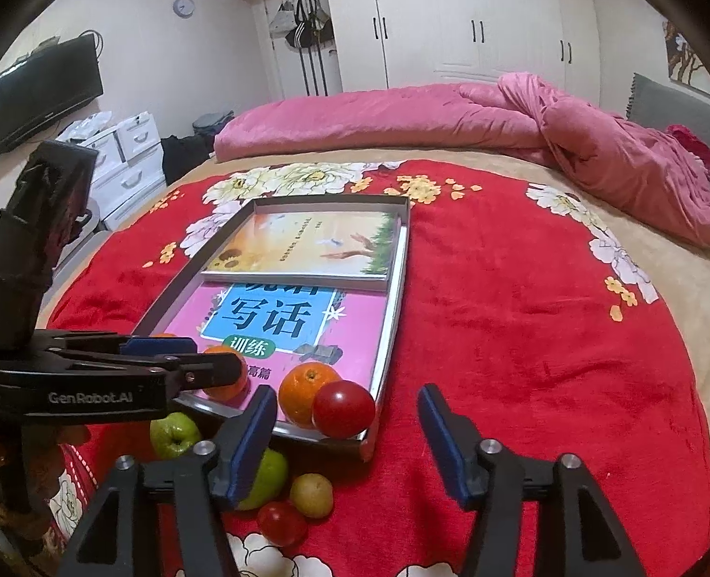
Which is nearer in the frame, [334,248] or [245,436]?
[245,436]

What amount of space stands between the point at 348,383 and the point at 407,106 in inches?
29.00

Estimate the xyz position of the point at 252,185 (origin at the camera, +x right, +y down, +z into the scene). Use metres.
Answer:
(-0.183, -0.188, 0.477)

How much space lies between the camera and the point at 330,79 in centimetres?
257.9

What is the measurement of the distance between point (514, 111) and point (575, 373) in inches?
27.76

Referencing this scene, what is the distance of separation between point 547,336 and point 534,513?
13.9 centimetres

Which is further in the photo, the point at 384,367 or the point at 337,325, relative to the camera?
the point at 337,325

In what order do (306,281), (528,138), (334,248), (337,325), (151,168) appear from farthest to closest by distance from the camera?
(151,168), (528,138), (334,248), (306,281), (337,325)

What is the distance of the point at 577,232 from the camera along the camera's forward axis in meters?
0.285

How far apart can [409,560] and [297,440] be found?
0.092m

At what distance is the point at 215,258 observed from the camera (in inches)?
12.33

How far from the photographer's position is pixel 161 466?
59 mm

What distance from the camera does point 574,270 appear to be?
9.41 inches

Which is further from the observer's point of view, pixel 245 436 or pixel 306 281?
pixel 306 281

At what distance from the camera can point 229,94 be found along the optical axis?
82.49 inches

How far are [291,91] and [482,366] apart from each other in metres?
3.555

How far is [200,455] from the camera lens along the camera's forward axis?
0.204 feet

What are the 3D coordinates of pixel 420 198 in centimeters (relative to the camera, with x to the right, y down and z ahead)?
(9.1, -12.5, 38.0)

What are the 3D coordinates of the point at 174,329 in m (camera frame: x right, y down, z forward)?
(-0.180, 0.037, 0.245)

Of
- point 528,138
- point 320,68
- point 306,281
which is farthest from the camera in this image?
point 320,68

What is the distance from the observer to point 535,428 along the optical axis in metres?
0.146

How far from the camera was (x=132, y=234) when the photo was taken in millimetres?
429

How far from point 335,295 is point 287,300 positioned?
4.4 centimetres
